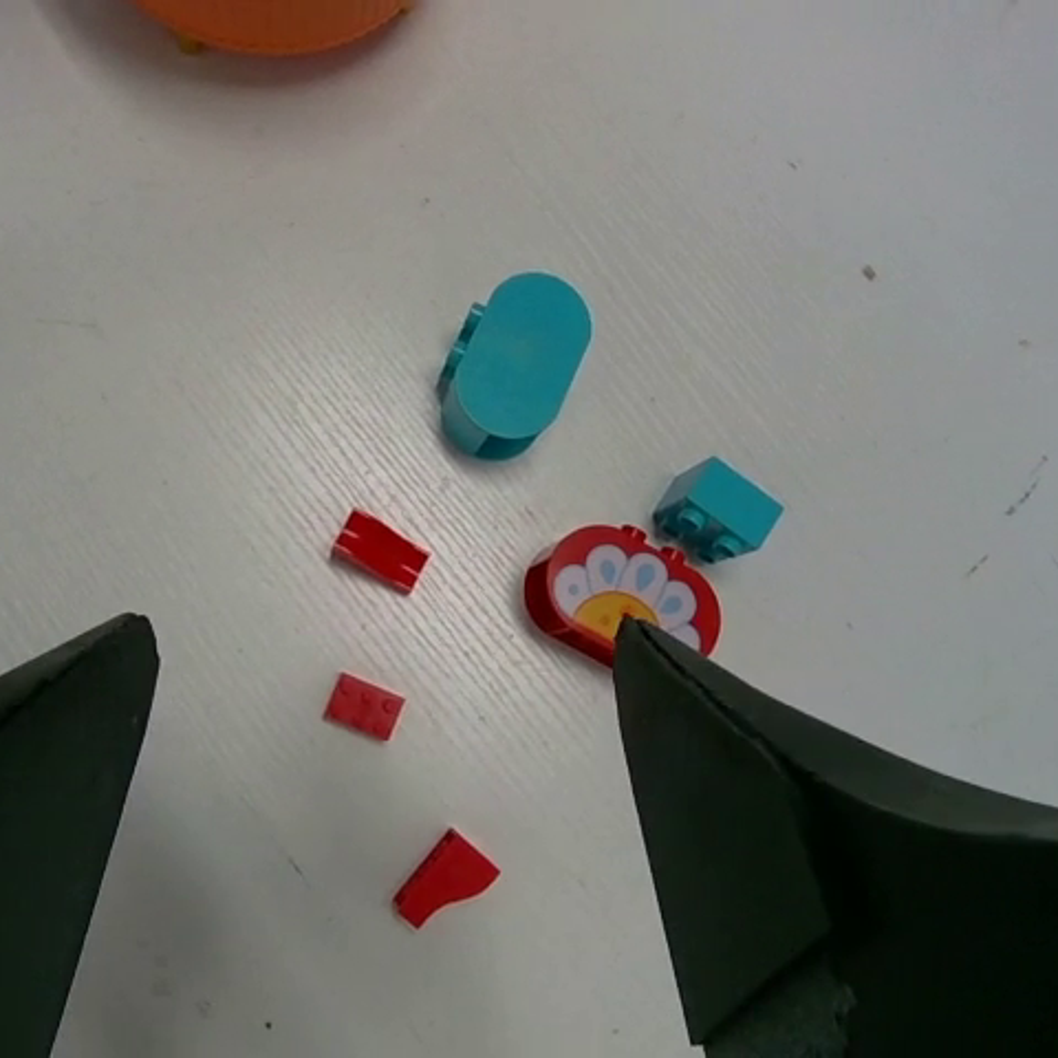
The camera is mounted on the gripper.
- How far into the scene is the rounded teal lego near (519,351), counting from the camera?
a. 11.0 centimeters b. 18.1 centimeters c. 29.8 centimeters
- c
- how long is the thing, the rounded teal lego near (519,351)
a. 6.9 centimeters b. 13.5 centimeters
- a
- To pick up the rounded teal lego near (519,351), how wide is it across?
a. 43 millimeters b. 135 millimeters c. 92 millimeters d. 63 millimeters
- a
